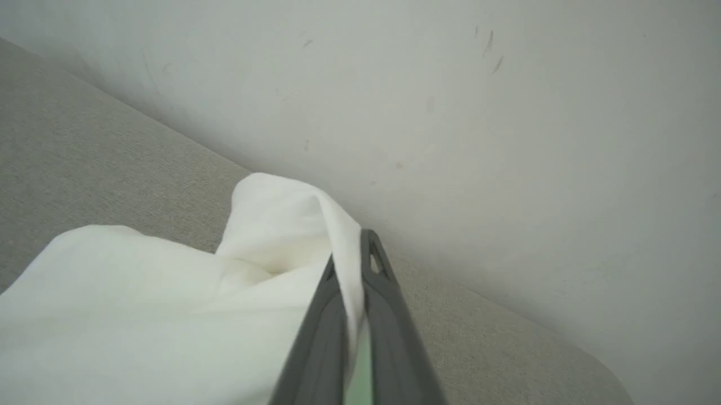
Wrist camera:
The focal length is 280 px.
<question>I want to know how far the spot at x=293, y=89 is from the spot at x=561, y=82. Give it in centimeters. Just the number.</question>
<answer>26.2</answer>
<question>how much behind the spot at x=561, y=82 is the spot at x=480, y=302
Give it in centimeters. Just the number.</question>
<answer>9.5</answer>
<question>Tell me whether the spot at x=293, y=89 is closer to the camera than the spot at x=530, y=45. True or false?</question>
<answer>False.</answer>
<question>Please determine how far apart the spot at x=530, y=45 and the spot at x=324, y=80 are. Give it in centimeters. Just the number.</question>
<answer>19.3</answer>
<question>Let me know the depth of the spot at x=500, y=212. Give it in centimeters. Just the number.</question>
<answer>32.8</answer>
<question>Where along the depth axis is the spot at x=324, y=80, counting from the camera in centimeters? Just the number.</question>
<answer>29.8</answer>
